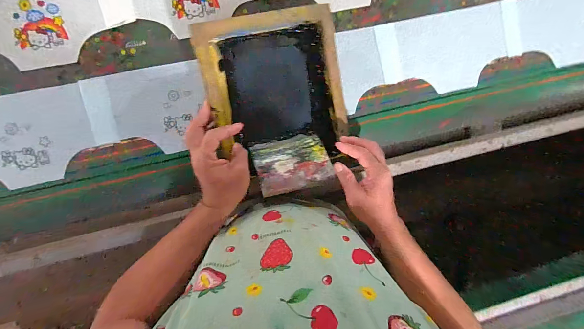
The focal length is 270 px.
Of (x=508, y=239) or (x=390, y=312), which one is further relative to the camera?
(x=508, y=239)

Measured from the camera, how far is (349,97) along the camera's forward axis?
1.755 ft

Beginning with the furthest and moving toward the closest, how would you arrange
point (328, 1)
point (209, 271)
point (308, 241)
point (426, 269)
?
point (328, 1), point (426, 269), point (308, 241), point (209, 271)

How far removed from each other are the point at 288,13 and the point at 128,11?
28.1cm

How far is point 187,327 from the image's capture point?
0.276 m

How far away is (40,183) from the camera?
1.542 feet

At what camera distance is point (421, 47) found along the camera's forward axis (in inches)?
21.38

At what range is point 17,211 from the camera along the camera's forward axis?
48.3cm

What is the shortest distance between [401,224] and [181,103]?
1.418 ft

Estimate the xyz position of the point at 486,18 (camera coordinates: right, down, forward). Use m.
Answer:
(0.395, -0.295, 0.557)

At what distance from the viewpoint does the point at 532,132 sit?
613 millimetres

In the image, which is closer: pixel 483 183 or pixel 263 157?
pixel 263 157

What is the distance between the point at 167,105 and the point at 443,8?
562 mm

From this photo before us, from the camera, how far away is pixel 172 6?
18.84 inches

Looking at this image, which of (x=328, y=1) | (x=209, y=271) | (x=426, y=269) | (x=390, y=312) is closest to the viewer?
(x=390, y=312)

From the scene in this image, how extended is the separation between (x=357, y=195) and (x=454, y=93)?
0.330m

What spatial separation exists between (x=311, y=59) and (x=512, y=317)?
0.784 meters

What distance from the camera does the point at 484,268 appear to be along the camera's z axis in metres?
0.753

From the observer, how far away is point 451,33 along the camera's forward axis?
21.55 inches

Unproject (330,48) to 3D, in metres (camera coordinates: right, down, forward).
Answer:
(0.066, -0.196, 0.464)

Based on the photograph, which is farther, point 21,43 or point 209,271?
point 21,43

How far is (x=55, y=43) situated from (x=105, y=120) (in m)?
0.144

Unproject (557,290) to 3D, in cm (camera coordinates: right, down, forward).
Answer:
(64.7, 30.6, 67.0)
